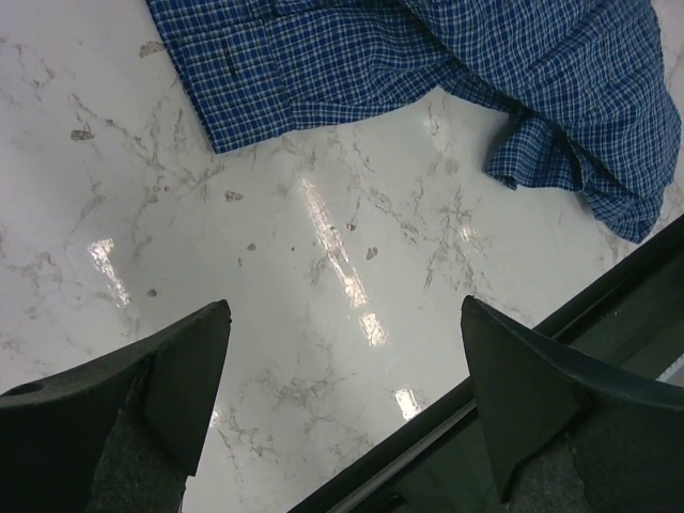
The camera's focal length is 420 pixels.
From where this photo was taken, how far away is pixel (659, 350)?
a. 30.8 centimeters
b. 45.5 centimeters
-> b.
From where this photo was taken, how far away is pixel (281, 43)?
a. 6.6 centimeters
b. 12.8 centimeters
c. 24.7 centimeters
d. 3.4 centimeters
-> c.
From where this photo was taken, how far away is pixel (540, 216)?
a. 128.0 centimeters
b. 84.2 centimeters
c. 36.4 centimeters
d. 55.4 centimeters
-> c.
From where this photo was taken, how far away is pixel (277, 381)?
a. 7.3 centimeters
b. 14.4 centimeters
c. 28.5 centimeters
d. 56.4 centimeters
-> c.
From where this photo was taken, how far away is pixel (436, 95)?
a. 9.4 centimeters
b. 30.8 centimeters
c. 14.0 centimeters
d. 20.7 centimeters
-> b.
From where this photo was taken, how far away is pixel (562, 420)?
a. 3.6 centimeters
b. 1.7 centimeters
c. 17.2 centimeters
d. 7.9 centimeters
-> d.
